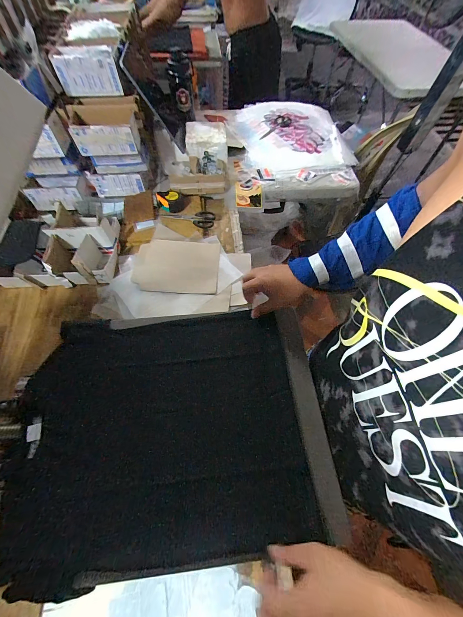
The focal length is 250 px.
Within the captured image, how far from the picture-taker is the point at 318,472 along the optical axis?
1.249ft

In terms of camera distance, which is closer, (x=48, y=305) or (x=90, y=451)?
(x=90, y=451)

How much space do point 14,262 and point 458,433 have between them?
3.036 feet

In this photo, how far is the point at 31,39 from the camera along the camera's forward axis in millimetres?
585

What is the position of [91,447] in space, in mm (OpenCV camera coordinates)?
(-231, 231, 410)

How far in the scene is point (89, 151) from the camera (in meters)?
0.672

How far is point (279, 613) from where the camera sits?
0.825 ft

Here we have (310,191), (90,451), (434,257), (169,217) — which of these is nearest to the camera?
(434,257)

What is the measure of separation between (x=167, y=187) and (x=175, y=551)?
0.892m

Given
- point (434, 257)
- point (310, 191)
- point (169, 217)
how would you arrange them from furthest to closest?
point (310, 191) > point (169, 217) > point (434, 257)

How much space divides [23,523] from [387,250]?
68.3cm

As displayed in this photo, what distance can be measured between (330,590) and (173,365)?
1.130ft

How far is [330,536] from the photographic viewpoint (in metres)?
0.334

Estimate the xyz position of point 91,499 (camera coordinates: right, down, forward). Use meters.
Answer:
(-0.210, 0.286, 0.371)

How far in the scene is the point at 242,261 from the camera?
72.2 centimetres

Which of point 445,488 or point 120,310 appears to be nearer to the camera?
point 445,488

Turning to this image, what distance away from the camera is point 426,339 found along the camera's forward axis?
0.200 m

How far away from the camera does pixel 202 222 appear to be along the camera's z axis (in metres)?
0.797

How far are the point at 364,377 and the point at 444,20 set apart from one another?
109.7 cm

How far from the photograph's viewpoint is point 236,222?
83.4 cm

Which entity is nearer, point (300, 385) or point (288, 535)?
point (288, 535)

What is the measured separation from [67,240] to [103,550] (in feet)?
2.212

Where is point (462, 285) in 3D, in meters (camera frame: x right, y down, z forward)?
(0.160, -0.016, 0.172)
